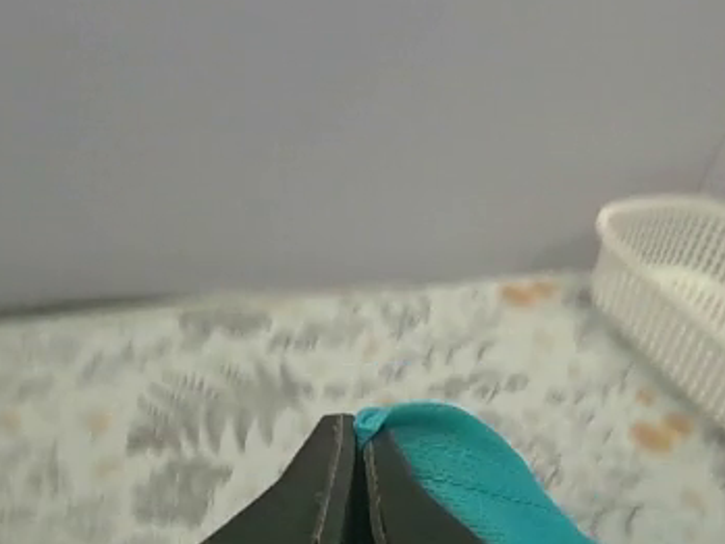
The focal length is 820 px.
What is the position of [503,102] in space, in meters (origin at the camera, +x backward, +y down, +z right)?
(-0.766, -0.155, 0.130)

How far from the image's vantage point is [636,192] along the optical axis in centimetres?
93.1

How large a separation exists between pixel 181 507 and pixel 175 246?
8.88 inches

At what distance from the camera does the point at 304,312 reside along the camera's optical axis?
79.0cm

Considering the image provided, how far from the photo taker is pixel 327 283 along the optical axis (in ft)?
2.598

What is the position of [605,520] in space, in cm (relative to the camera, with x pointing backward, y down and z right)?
(-64.8, 20.2, 19.8)

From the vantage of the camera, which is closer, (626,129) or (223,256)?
(223,256)

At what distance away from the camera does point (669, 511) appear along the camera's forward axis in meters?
0.672

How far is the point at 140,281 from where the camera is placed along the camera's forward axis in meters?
0.693

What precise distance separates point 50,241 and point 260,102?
196mm

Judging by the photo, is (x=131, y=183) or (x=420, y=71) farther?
(x=420, y=71)

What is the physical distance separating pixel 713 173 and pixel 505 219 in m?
0.278

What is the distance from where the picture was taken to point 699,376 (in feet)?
2.314

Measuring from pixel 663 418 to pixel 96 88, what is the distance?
1.887 feet

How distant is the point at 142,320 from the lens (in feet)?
2.351

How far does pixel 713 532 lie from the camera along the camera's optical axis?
2.173 feet

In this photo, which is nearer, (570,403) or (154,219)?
(154,219)
